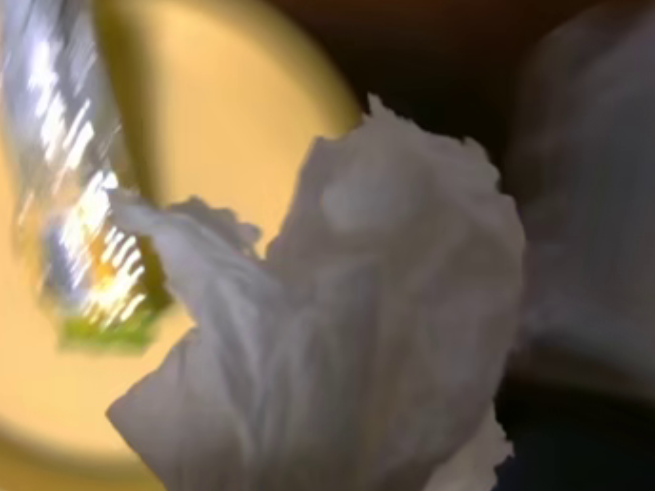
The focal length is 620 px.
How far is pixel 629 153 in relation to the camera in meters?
0.244

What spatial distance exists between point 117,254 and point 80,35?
71mm

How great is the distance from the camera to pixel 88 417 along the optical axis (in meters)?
0.224

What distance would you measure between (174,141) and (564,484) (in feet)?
0.653

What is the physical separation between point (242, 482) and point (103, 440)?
0.559 feet

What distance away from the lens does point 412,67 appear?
24.5cm

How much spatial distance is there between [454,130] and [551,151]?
3.9 cm

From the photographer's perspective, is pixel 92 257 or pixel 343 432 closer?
pixel 343 432

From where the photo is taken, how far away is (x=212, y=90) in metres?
0.228

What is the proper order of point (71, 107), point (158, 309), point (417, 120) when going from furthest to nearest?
point (417, 120) → point (158, 309) → point (71, 107)

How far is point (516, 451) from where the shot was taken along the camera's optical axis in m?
0.237

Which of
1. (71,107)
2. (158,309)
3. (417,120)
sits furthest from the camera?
(417,120)

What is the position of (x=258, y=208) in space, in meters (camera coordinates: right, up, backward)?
(-0.026, 0.014, -0.231)

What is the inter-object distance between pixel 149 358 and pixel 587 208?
176 mm

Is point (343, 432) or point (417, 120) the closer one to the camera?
point (343, 432)

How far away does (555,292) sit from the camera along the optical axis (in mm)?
239

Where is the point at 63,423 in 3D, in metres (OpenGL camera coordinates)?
(-0.097, -0.066, -0.224)

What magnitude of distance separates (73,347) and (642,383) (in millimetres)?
217

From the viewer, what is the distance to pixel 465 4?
0.816ft

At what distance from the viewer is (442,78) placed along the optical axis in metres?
0.246

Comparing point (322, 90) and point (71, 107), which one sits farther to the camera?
point (322, 90)

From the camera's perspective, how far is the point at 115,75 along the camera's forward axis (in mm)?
226

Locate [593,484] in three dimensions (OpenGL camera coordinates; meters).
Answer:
(0.103, -0.093, -0.238)
